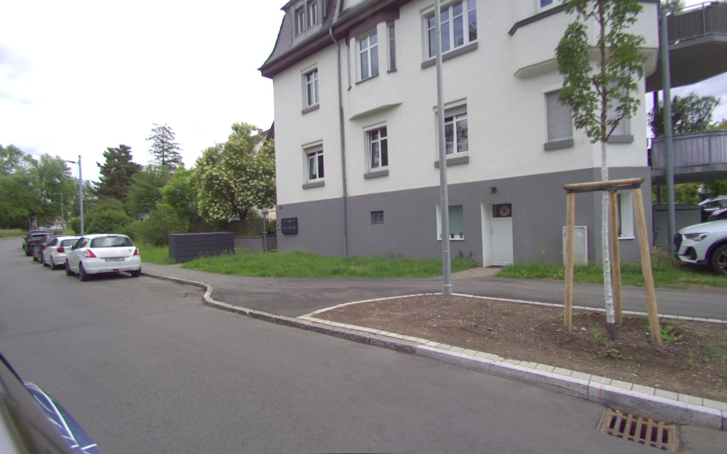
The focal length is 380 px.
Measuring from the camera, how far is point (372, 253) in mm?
14314

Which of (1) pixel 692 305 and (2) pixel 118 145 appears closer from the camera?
(1) pixel 692 305

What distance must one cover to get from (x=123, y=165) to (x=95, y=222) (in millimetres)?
41587

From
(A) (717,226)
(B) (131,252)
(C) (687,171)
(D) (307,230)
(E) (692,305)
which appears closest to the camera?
(E) (692,305)

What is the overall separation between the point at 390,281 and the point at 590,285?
401 centimetres

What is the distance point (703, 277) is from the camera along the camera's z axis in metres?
7.17

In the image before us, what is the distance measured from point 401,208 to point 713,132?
8639 mm

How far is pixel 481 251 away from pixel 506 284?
12.1ft

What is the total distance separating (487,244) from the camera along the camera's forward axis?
11.6 metres

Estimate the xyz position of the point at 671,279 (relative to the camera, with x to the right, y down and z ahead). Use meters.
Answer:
(6.09, 1.01, 7.33)

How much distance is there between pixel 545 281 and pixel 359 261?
6.56 metres

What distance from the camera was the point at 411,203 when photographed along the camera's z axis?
13.1 metres

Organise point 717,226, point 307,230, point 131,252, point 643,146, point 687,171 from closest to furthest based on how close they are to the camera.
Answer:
point 717,226, point 643,146, point 687,171, point 131,252, point 307,230

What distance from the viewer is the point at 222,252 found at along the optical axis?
18.3 metres

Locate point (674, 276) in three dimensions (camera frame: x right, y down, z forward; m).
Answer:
(6.27, 0.99, 7.49)

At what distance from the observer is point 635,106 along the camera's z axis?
4.20m

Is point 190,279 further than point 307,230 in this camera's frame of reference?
No

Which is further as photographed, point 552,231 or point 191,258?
point 191,258

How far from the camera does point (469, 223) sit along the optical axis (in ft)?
38.0

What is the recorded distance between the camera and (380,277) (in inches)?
378

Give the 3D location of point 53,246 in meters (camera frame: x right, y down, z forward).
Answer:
(-13.13, 0.85, 16.31)

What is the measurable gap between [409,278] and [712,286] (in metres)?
5.61

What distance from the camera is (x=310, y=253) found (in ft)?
52.9
